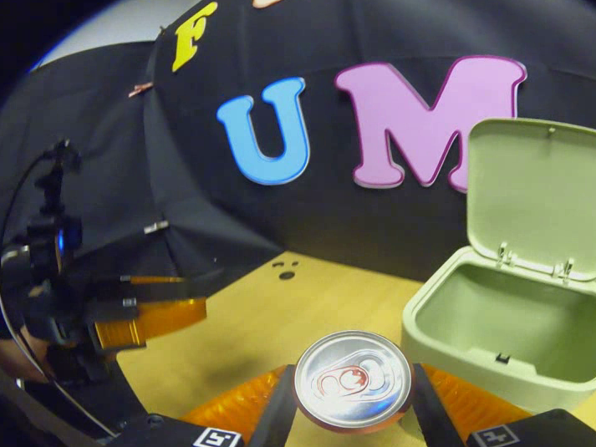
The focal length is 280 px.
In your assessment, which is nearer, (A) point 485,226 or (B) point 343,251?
(A) point 485,226

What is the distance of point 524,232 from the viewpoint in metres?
0.221

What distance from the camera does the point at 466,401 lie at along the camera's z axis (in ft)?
0.237

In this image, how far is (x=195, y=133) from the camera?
64.5 centimetres

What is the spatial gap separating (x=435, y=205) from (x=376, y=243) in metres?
0.213

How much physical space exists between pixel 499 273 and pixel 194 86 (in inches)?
29.44

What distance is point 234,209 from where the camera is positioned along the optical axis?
2.917 ft

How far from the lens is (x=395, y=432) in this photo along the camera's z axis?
0.269m

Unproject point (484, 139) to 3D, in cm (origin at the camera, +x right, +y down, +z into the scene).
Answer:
(18.9, -11.1, 22.2)

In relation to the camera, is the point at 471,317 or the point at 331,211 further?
the point at 331,211

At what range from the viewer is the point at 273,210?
794 millimetres

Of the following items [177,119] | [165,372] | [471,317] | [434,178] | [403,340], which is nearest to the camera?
[403,340]

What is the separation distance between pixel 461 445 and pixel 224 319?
27.57 inches

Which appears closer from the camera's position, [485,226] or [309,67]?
[485,226]

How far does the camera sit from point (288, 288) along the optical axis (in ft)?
2.486

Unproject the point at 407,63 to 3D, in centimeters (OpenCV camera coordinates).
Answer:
(16.3, -32.5, 35.5)

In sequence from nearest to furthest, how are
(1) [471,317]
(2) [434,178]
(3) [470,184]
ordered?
1. (3) [470,184]
2. (1) [471,317]
3. (2) [434,178]

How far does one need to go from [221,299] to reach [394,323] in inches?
20.11

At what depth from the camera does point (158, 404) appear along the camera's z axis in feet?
1.266

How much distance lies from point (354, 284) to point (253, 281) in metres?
0.326

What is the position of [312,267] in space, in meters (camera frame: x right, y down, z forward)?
(0.044, 0.162, 0.856)

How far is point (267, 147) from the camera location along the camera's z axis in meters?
0.636

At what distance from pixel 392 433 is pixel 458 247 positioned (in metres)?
0.435
